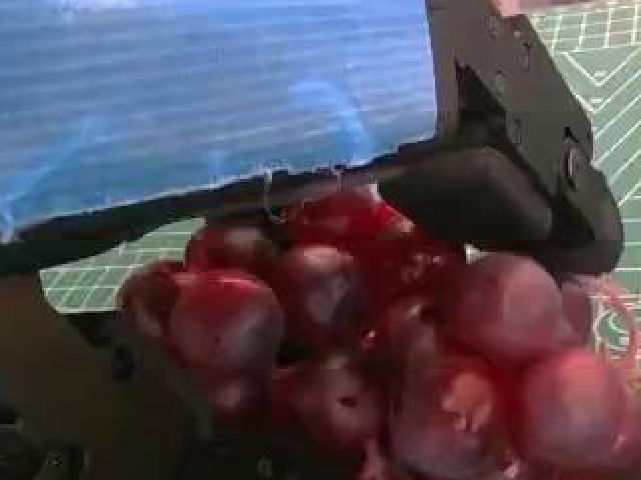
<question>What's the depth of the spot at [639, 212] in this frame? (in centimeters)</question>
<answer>~19.7 centimeters</answer>
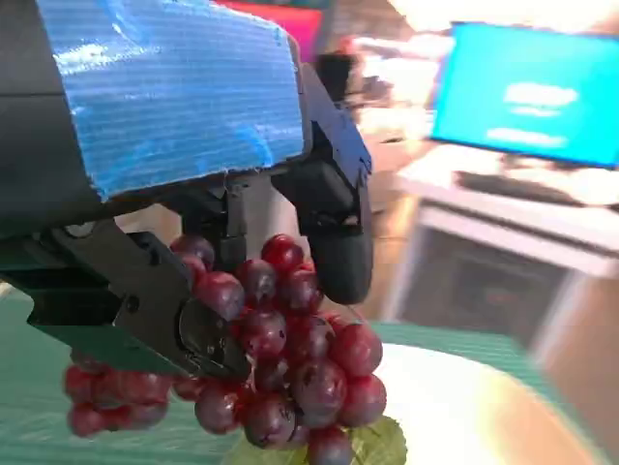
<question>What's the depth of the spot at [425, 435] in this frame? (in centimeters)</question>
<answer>~31.2 centimeters</answer>
